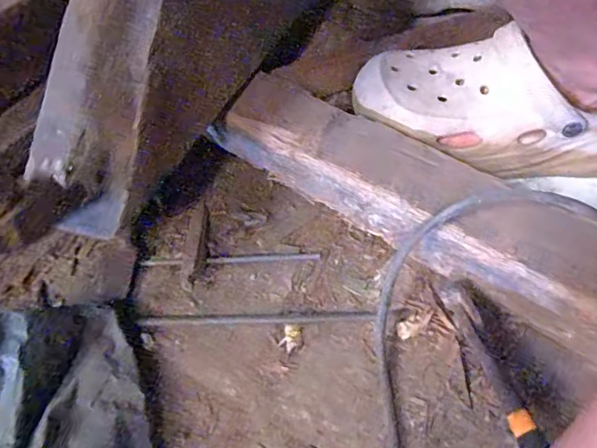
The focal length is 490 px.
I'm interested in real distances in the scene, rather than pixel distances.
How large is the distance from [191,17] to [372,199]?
8.30 inches

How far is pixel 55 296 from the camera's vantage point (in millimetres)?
394

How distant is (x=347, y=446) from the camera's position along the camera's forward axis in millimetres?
313

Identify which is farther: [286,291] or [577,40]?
[286,291]

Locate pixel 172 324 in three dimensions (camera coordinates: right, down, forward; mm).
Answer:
(-88, 69, 370)

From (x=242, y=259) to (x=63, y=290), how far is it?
13.5 centimetres

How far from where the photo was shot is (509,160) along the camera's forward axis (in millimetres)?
411

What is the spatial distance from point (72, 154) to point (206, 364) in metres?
0.167

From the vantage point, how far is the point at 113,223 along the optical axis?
1.074 feet

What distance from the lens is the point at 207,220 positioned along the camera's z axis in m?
0.425

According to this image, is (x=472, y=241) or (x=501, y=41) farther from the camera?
(x=501, y=41)

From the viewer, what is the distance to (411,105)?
413 millimetres

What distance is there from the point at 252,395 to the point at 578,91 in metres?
0.336

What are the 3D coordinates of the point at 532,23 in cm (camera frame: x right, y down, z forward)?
(15.1, -12.9, 29.4)

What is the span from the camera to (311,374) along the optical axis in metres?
0.343

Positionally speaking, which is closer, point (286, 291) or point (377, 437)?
point (377, 437)

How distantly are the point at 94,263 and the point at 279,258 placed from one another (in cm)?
14.3

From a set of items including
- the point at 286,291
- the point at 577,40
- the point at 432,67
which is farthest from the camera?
the point at 432,67

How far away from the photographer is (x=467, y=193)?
1.170ft

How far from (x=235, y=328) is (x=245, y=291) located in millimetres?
29

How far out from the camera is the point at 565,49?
319 mm

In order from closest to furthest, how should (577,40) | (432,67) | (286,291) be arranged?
(577,40), (286,291), (432,67)

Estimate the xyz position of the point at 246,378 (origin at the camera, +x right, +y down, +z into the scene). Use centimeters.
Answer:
(-3.3, 10.0, 34.7)
